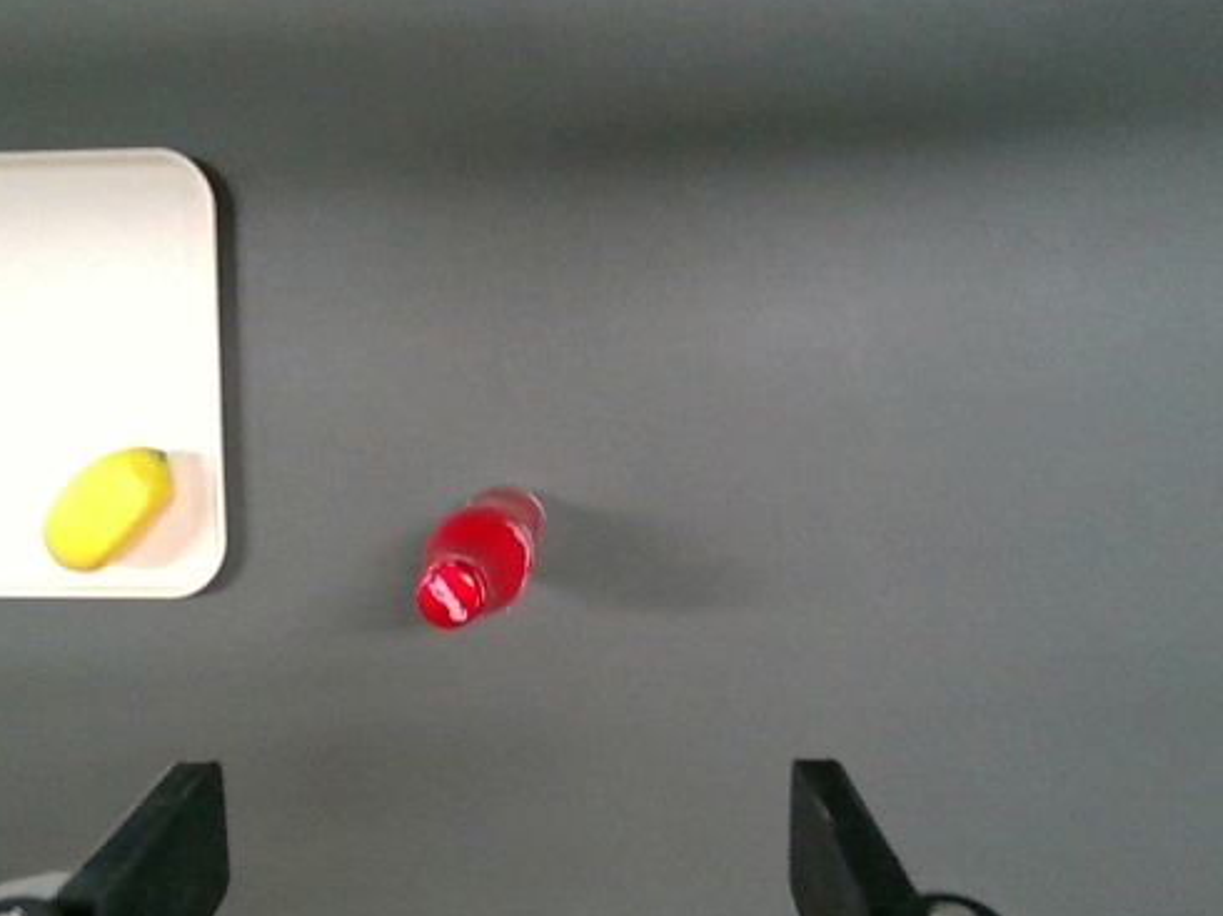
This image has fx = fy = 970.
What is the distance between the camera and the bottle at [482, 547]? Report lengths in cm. Its depth is about 44.3 centimeters.
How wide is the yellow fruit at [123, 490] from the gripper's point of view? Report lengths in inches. It measures about 1.9 inches.
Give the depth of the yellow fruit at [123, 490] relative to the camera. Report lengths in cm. Depth: 54.3 centimeters.
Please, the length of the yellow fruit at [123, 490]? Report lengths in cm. Looks like 8.2 centimeters.
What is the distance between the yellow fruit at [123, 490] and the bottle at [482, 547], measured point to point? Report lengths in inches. I get 9.3 inches.
